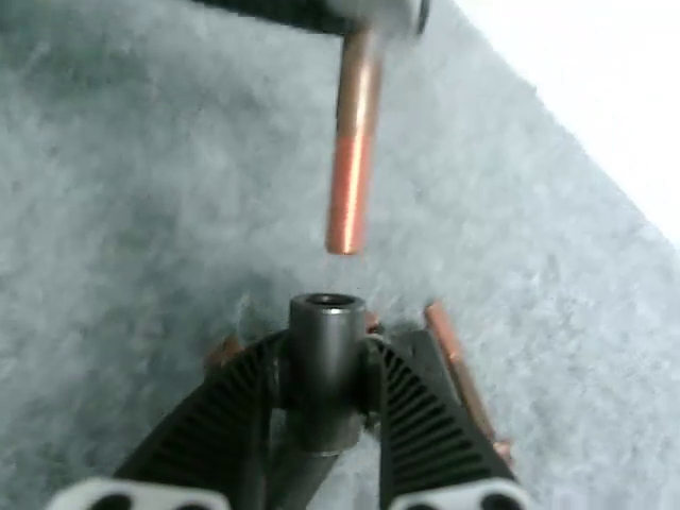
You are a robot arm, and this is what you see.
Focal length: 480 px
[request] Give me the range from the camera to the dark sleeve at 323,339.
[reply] 11 centimeters
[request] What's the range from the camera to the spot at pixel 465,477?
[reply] 8 centimeters
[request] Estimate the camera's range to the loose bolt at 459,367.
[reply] 21 centimeters
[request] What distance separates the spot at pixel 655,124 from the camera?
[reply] 38 centimeters
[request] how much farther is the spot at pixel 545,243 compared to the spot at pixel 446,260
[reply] 5 centimeters
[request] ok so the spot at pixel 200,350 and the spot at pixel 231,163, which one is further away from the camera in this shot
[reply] the spot at pixel 231,163
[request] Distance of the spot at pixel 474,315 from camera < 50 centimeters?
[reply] yes
